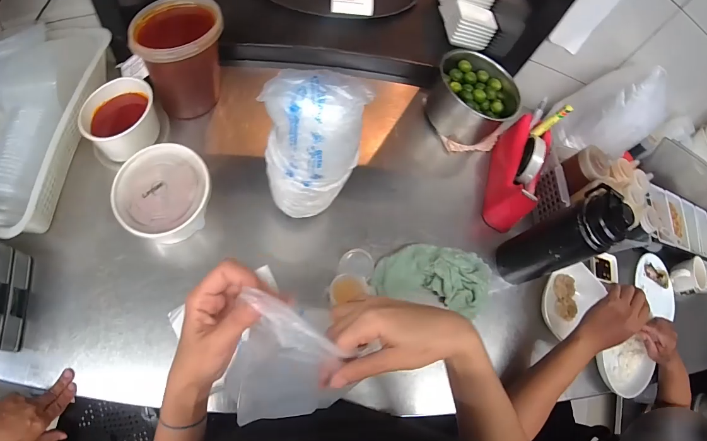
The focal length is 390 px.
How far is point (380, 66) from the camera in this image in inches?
29.50

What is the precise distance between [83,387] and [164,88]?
479 mm

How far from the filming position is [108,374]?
443mm

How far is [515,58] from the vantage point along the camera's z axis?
661mm

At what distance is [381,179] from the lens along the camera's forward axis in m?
0.65

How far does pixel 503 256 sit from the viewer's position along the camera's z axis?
62.1 centimetres

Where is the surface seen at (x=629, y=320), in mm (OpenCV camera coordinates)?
(424, 130, 465)

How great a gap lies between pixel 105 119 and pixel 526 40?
0.77m

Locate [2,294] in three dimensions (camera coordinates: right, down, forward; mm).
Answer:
(-507, 86, 384)

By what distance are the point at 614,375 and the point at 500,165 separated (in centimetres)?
47.8

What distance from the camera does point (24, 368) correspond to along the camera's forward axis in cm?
40.7

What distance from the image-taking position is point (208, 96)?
60.7 cm

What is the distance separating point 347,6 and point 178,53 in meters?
0.40

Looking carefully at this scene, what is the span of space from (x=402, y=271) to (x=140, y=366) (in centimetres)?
41.0

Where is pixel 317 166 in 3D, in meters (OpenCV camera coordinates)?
(-0.036, -0.056, 0.399)

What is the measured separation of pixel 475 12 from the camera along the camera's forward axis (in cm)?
68.1

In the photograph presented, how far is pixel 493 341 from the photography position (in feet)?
1.93
